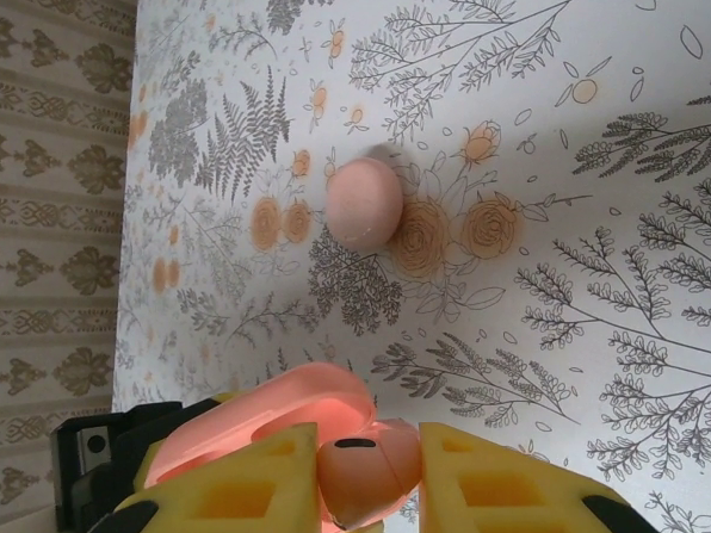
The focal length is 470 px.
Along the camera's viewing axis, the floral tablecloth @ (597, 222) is 171 millimetres out.
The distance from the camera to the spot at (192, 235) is 442 millimetres.
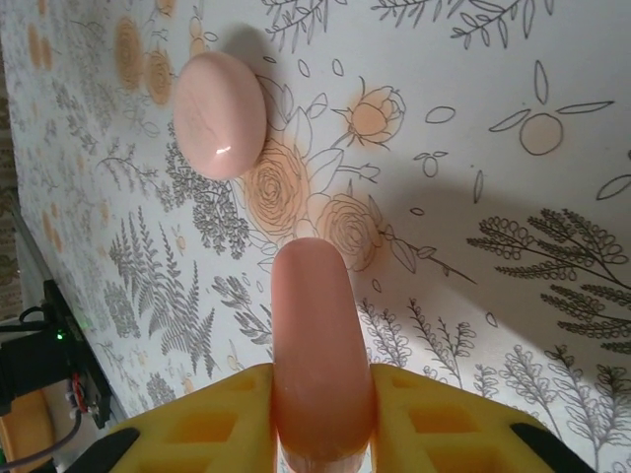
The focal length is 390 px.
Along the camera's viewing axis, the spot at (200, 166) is 155 millimetres out.
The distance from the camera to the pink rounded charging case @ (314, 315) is 86 millimetres.
